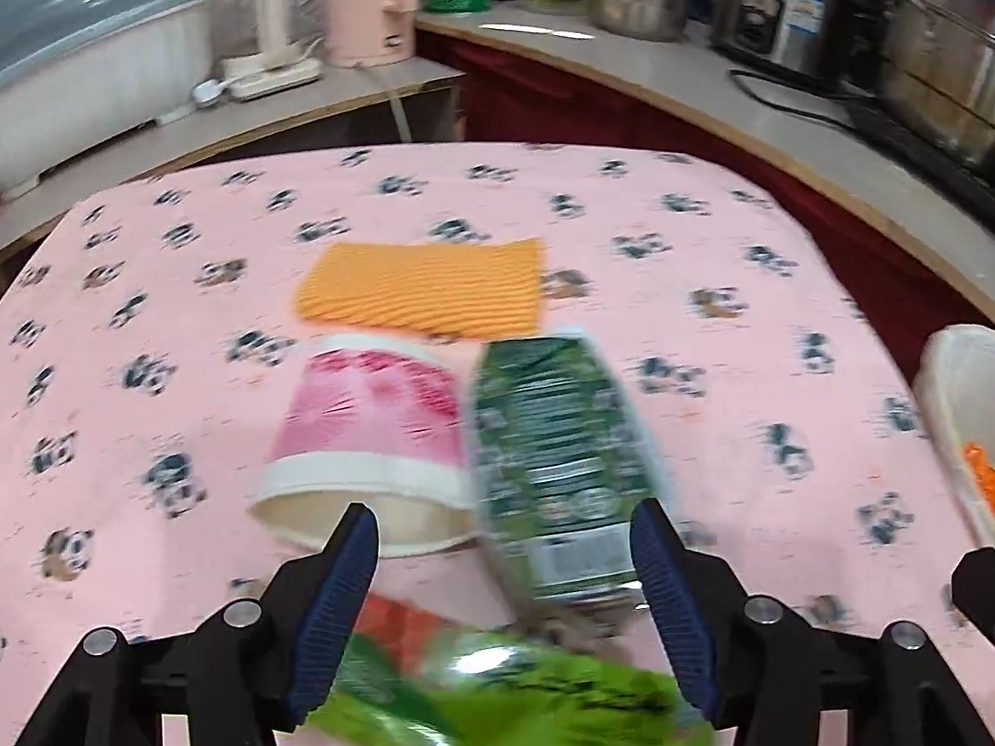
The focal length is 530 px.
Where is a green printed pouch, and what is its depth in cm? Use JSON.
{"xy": [555, 467], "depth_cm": 17.7}
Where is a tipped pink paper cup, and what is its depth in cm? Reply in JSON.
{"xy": [372, 441], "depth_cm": 17.9}
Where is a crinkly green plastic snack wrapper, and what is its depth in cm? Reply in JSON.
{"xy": [526, 722], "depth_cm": 13.7}
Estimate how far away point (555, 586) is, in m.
0.141
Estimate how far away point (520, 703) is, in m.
0.141
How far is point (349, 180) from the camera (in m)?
0.389
